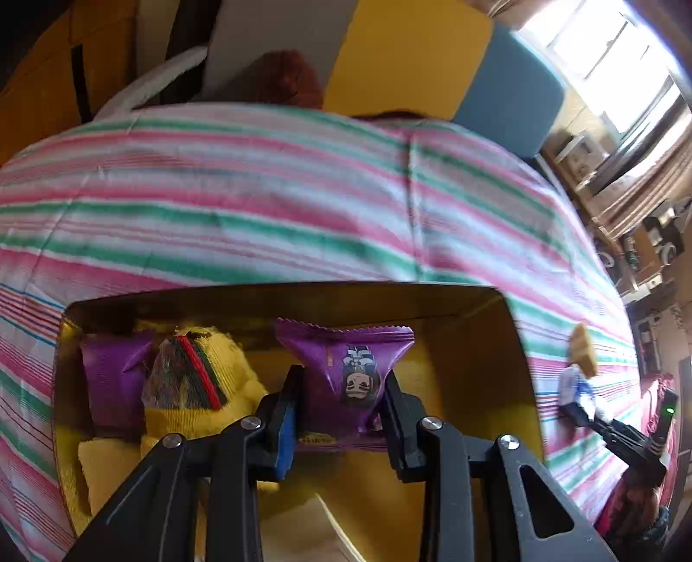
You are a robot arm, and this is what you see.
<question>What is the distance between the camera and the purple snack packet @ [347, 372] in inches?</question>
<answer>3.6 in</answer>
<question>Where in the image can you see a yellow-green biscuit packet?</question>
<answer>yellow-green biscuit packet not found</answer>
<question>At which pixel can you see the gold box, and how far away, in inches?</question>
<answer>[497, 346], 6.4 in</answer>
